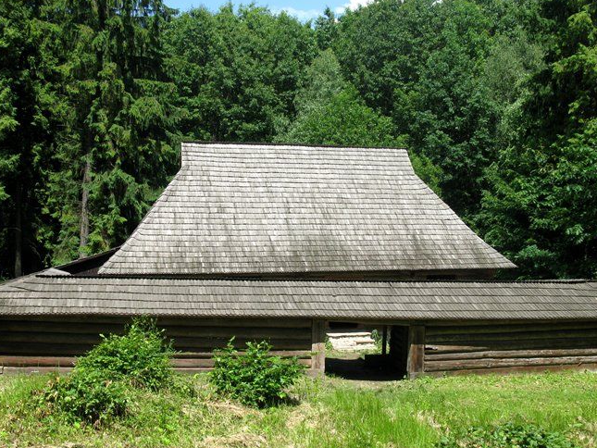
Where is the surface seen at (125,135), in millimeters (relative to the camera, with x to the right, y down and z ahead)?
(-7288, -3722, 26214)

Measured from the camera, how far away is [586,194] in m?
19.9

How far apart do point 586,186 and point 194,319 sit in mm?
13446

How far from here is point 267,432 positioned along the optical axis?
930 centimetres

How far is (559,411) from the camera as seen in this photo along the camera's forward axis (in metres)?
11.2

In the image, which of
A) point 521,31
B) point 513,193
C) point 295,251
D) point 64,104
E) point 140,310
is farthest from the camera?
point 521,31

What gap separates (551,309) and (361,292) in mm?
4582

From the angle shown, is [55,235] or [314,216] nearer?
[314,216]

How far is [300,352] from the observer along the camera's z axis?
14.3m

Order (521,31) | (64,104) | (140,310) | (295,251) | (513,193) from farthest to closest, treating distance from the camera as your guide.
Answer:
(521,31), (64,104), (513,193), (295,251), (140,310)

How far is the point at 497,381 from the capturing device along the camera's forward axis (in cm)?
1429

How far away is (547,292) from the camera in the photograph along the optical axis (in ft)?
51.6

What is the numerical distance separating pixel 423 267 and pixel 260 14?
37.9m

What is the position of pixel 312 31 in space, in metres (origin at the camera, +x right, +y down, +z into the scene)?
(1.19, -16.54, 53.72)

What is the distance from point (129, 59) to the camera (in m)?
27.2

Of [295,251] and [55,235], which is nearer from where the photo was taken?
[295,251]

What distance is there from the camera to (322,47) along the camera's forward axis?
54564 mm

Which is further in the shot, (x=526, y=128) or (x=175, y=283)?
(x=526, y=128)

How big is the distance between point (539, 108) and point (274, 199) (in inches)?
465

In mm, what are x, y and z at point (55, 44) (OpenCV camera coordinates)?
(-11245, -8305, 28772)

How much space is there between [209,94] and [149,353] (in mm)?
30296

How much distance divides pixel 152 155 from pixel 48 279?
1466 cm

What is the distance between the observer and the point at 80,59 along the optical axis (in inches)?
1015
